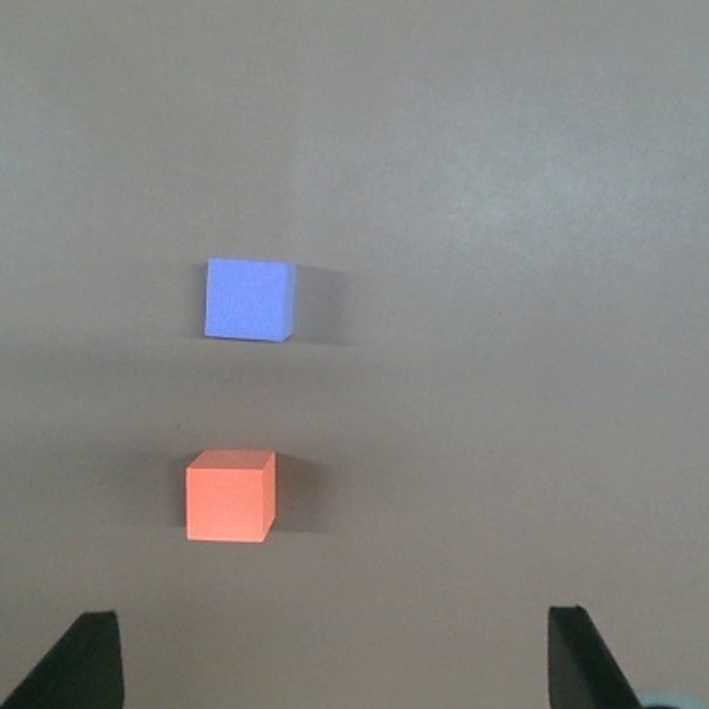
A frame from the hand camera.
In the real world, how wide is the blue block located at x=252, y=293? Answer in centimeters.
6.6
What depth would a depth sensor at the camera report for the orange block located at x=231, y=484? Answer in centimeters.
57.9
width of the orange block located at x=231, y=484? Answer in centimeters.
7.0
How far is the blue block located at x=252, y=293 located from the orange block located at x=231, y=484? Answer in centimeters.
15.4
